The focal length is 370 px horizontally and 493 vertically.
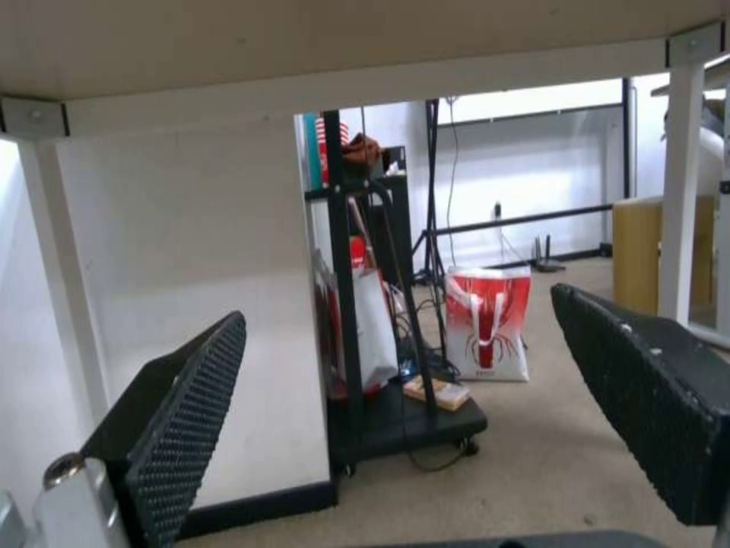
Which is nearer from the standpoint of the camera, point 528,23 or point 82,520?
point 82,520

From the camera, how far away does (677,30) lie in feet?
2.34

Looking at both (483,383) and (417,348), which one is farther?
(483,383)

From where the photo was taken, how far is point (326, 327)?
1192 mm

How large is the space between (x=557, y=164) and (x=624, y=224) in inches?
53.59

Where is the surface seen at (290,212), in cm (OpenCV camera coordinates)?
(-17.0, -11.8, 82.0)

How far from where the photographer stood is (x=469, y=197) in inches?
121.32

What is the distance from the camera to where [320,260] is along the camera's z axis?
1.14 meters

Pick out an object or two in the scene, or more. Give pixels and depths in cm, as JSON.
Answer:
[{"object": "black cart", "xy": [395, 411], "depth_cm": 110.5}]

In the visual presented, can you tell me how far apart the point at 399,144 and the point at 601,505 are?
7.871ft

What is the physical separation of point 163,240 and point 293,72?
40.0cm

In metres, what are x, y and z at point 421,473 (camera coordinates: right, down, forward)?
(0.143, 0.373, 0.976)

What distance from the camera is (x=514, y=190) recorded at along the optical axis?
3.11 m

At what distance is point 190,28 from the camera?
42.8cm

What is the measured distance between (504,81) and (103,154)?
2.702ft

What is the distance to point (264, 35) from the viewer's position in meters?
0.48

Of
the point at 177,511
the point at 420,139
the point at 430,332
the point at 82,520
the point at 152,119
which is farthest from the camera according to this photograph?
the point at 420,139

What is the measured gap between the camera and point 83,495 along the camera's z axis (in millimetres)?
63
